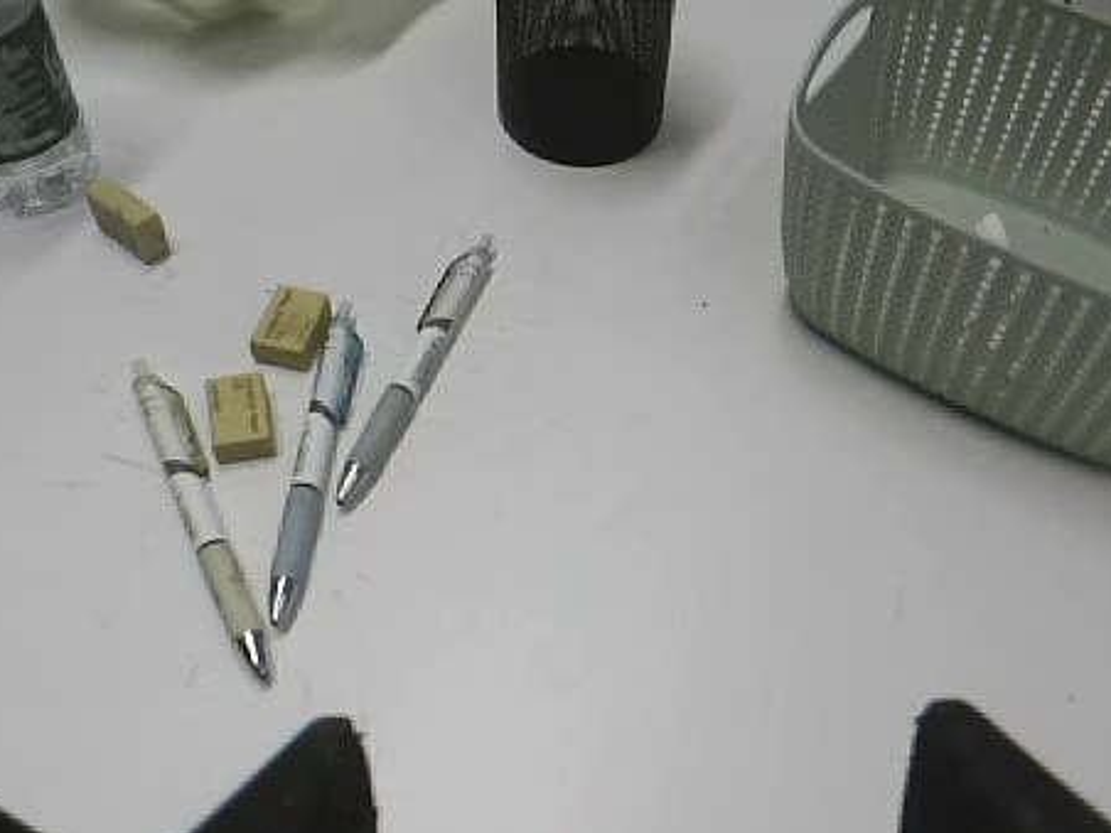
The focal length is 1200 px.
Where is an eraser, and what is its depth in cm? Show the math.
Position in the image: (293, 325)
Opposite edges: (261, 320), (325, 336)
Span in pixels = √((325 - 261)² + (336 - 320)²) = 66 px
Physical span ≈ 2.5 cm
Distance = focal length × physical span / span in pixels = 1200 × 2.5 / 66 = 45.5 cm
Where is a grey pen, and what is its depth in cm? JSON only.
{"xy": [463, 283], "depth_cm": 49.3}
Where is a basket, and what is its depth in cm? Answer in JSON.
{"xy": [1053, 219], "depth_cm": 54.8}
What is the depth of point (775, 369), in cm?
49.2
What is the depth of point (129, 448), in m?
0.443
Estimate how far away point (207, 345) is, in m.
0.472
